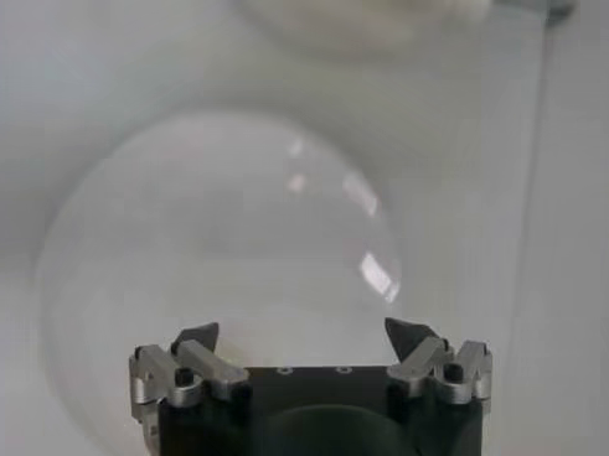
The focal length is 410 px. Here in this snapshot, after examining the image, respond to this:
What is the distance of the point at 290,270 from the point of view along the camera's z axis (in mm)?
380

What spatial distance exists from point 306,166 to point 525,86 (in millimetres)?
314

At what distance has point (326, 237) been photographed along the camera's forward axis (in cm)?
39.1

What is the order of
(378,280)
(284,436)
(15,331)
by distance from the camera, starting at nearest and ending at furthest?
1. (284,436)
2. (15,331)
3. (378,280)

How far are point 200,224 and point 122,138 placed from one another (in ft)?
0.309

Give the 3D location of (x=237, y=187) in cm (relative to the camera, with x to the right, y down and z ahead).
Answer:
(-5.9, -3.5, 35.5)

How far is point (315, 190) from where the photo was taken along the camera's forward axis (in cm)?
37.8

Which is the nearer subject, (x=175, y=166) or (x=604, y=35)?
(x=175, y=166)

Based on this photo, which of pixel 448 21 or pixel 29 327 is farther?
pixel 448 21

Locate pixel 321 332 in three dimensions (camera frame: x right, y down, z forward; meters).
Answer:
(0.016, 0.101, 0.392)

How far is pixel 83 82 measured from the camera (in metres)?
0.315

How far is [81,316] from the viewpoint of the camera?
30.6 cm

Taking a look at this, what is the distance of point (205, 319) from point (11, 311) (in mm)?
146

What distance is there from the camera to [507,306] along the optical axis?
49.7 cm

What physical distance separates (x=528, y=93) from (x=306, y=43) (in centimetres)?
29.1

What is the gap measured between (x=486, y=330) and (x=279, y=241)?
283mm

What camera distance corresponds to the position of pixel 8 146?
0.295 metres

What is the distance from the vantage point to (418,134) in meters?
0.442

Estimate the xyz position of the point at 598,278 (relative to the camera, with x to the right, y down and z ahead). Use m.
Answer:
(0.301, 0.052, 0.429)

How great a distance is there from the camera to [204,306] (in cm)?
34.9

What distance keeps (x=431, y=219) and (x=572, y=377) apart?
0.726 ft

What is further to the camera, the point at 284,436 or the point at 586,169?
the point at 586,169

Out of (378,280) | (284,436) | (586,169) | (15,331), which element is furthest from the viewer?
(586,169)
